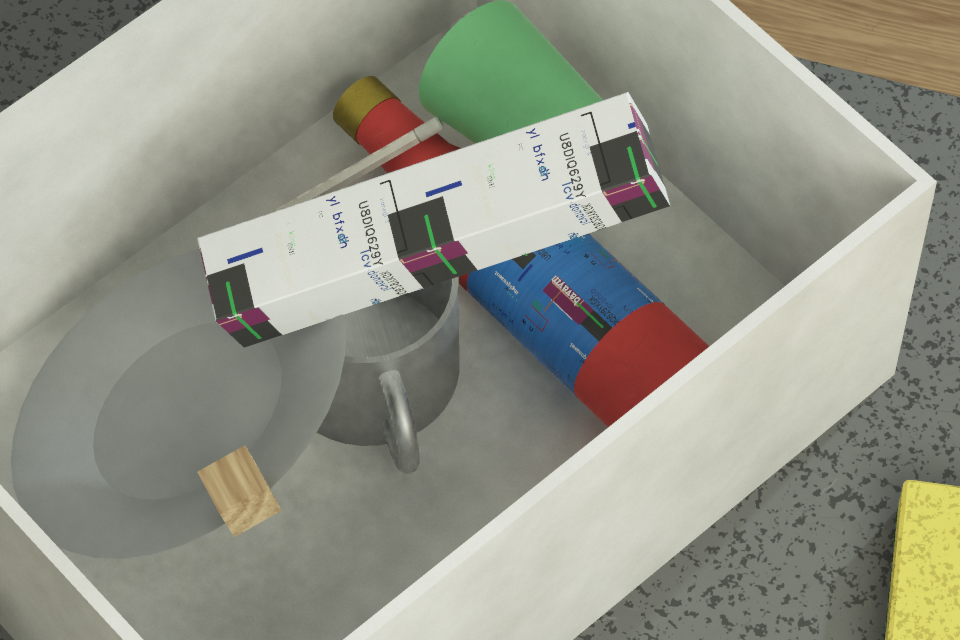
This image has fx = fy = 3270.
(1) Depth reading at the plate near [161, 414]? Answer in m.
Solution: About 1.48 meters
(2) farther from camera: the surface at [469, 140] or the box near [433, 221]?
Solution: The surface at [469, 140]
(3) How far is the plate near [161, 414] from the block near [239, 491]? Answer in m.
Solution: About 0.11 meters
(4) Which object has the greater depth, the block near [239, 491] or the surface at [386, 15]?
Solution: The surface at [386, 15]
